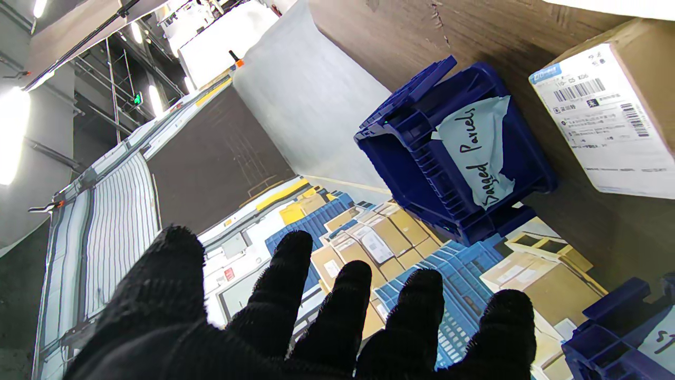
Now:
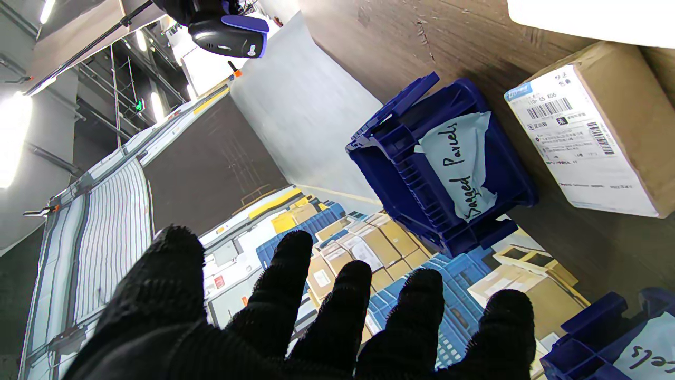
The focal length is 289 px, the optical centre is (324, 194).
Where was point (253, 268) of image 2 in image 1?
[263, 260]
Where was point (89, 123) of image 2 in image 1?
[88, 118]
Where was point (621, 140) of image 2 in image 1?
[658, 122]
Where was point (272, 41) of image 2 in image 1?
[275, 28]
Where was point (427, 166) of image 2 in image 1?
[444, 153]
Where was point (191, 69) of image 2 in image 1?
[188, 61]
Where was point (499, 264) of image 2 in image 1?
[511, 251]
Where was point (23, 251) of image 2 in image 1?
[28, 247]
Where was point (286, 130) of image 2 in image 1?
[291, 120]
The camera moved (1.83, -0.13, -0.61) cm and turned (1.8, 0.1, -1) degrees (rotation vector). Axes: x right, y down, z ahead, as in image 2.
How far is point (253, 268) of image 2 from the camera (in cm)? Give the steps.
In image 1: (263, 260)
Lens distortion: small
Corrected for the turn = (263, 260) rotated by (-1.8, -0.1, 1) degrees = (261, 269)
Shift in x = 261 − 253 = 8 px, too small to triangulate
Depth ≈ 63.6 cm
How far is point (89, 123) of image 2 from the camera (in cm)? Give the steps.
In image 1: (88, 118)
Lens distortion: small
Corrected for the turn = (88, 118) rotated by (-1.8, -0.1, 1) degrees = (90, 123)
Shift in x = 90 − 89 = 1 px, too small to triangulate
Depth ≈ 318.5 cm
